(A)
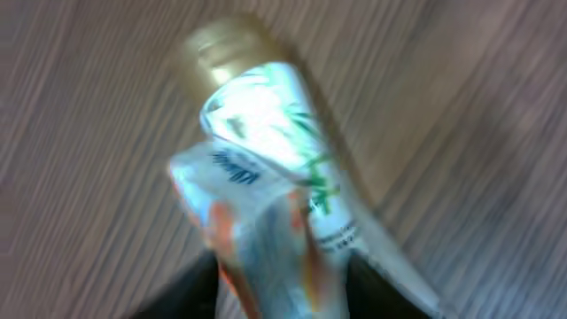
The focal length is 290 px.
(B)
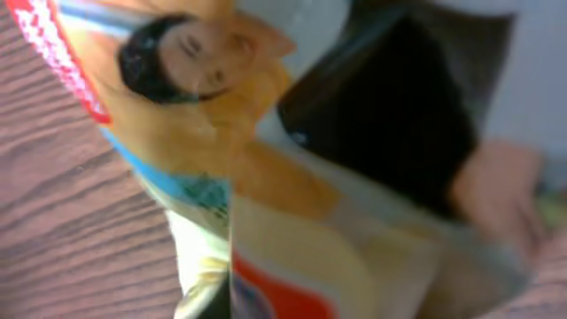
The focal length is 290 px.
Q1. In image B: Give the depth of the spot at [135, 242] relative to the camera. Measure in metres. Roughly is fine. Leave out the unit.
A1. 0.13

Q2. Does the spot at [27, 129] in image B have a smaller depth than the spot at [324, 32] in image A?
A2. yes

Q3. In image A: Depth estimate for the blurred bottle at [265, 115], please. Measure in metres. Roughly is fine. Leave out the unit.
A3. 0.13

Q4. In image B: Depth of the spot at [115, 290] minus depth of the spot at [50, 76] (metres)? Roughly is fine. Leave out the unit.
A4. 0.02

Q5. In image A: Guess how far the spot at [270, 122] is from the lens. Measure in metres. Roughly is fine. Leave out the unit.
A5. 0.13

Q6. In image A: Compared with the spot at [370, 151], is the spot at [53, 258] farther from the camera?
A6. yes

